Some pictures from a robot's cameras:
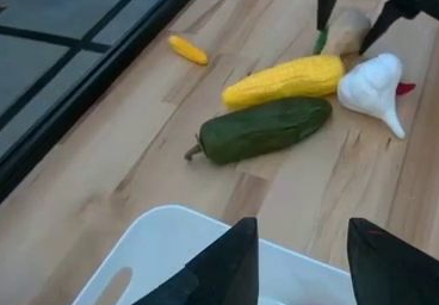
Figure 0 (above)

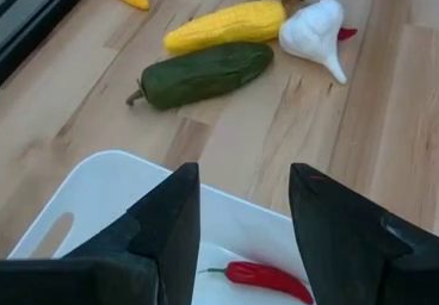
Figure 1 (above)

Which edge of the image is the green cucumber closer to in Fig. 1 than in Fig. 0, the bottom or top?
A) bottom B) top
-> B
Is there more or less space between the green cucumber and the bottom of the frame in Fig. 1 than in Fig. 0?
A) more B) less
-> A
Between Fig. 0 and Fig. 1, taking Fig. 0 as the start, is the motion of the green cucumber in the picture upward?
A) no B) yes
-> B
